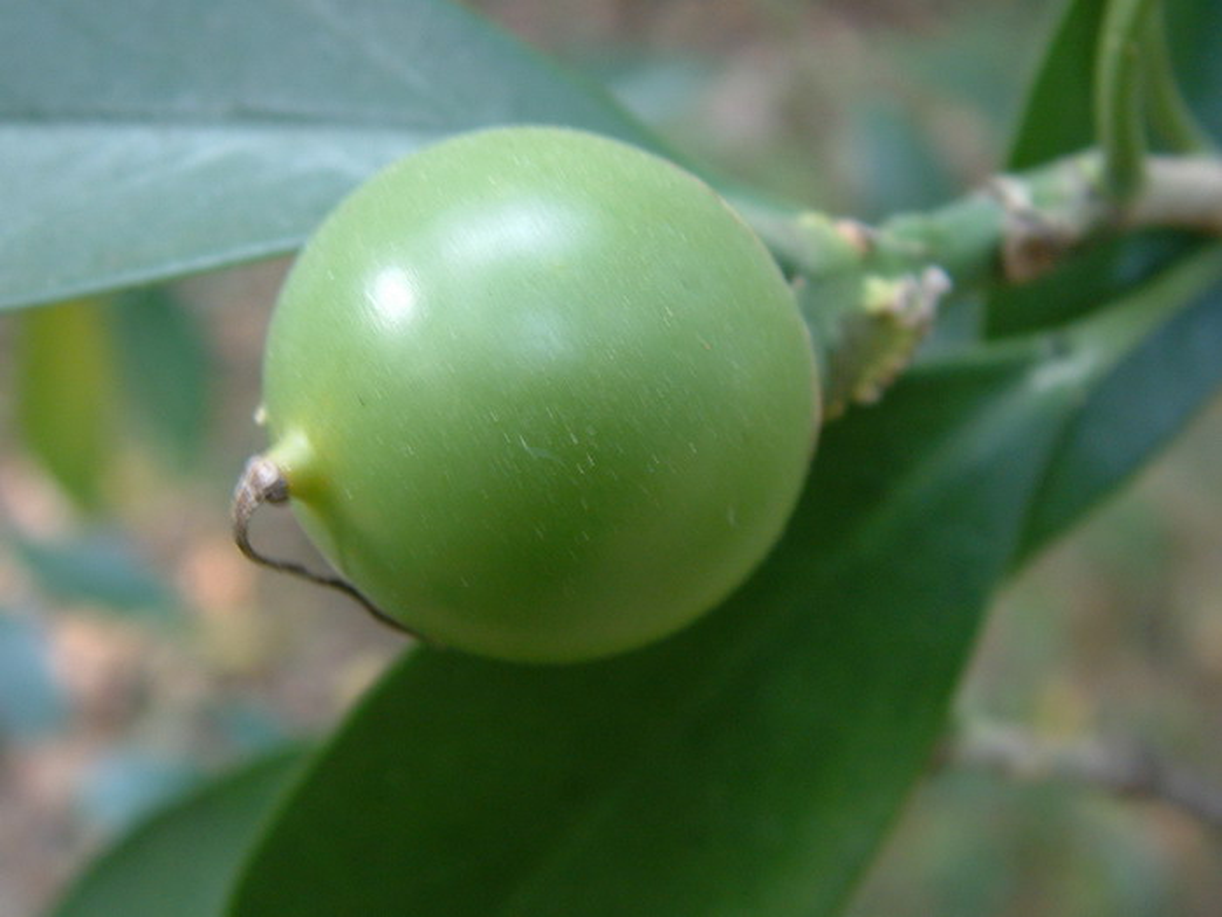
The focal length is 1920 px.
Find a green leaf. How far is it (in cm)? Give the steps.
Pixel: (699, 708)
Edge pixels: (238, 910), (1104, 358)
Apparent span = sqrt((1104 - 238)^2 + (910 - 358)^2) = 1027 px
Real span ≈ 4.1 cm
Distance = focal length * real span / apparent span = 1920 * 4.1 / 1027 = 7.7 cm
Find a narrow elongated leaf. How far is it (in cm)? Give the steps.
Pixel: (68, 397)
Edge pixels: (58, 306), (82, 507)
Apparent span = sqrt((82 - 58)^2 + (507 - 306)^2) = 202 px
Real span ≈ 1.5 cm
Distance = focal length * real span / apparent span = 1920 * 1.5 / 202 = 14.3 cm
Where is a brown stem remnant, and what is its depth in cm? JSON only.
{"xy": [276, 493], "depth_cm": 6.0}
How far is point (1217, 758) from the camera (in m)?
0.182
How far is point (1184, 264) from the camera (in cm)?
8.9
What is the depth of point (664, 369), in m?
0.060
